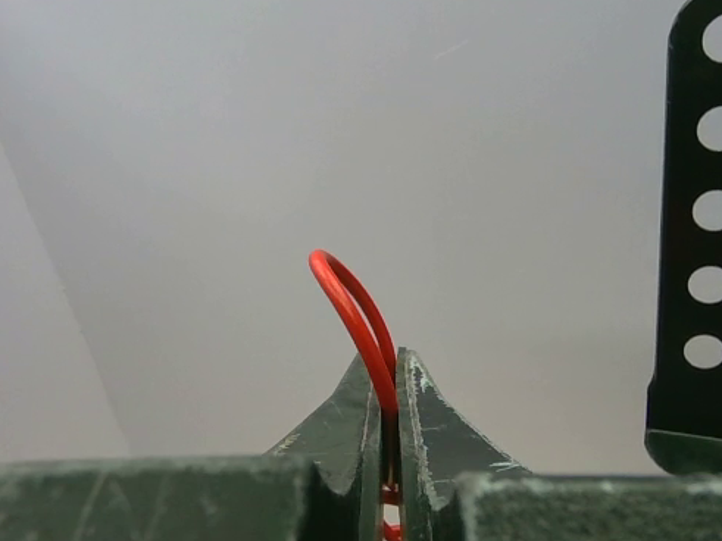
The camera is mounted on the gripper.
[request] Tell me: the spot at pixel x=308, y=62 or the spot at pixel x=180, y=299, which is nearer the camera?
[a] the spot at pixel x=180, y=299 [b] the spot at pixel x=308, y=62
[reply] b
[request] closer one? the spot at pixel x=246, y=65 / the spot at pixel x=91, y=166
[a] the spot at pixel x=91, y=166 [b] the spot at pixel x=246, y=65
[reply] b
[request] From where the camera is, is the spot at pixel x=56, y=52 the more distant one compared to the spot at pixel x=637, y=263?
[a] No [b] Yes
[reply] b
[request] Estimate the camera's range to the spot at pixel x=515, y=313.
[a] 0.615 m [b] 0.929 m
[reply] a
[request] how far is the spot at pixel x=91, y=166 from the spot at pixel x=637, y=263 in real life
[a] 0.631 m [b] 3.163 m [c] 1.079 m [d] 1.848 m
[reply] a
